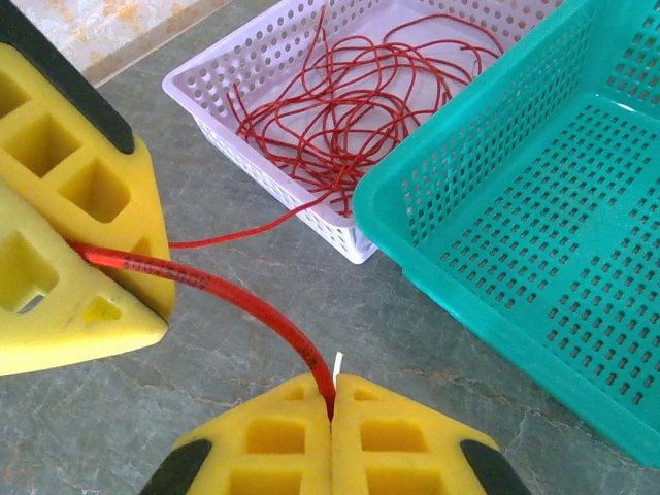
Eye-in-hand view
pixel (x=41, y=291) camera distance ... 7.8 centimetres
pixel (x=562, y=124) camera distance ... 39.2 centimetres
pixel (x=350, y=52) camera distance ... 48.4 centimetres
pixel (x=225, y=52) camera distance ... 39.8 centimetres
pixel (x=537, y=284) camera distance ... 31.6 centimetres
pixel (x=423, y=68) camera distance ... 44.5 centimetres
